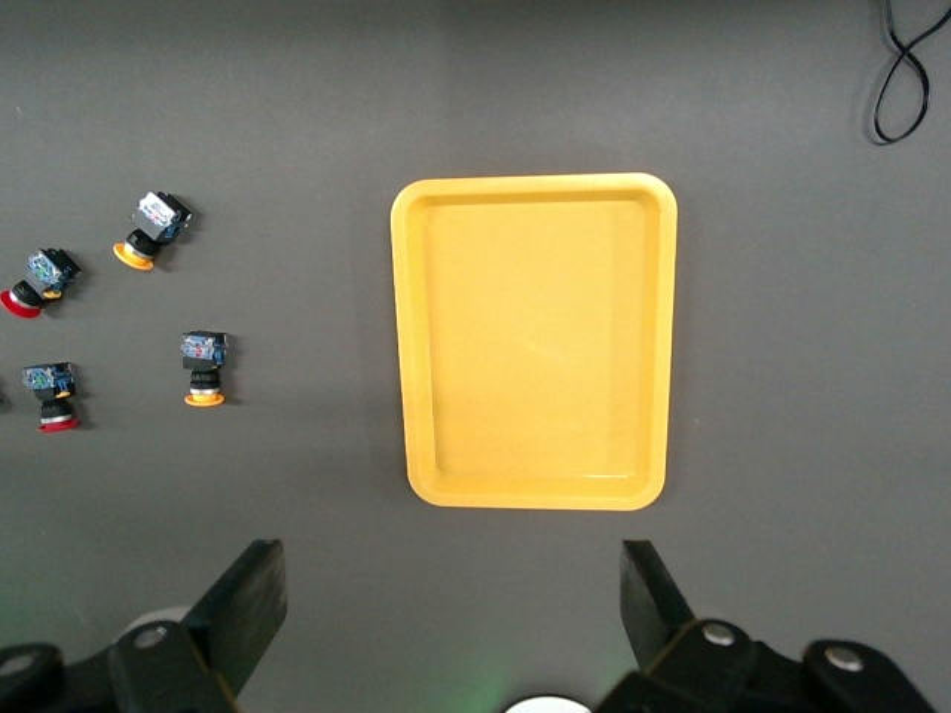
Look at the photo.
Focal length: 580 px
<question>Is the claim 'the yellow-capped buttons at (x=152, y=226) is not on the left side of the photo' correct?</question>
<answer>No.</answer>
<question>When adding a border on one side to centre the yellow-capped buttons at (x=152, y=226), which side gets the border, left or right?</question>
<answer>Left.</answer>
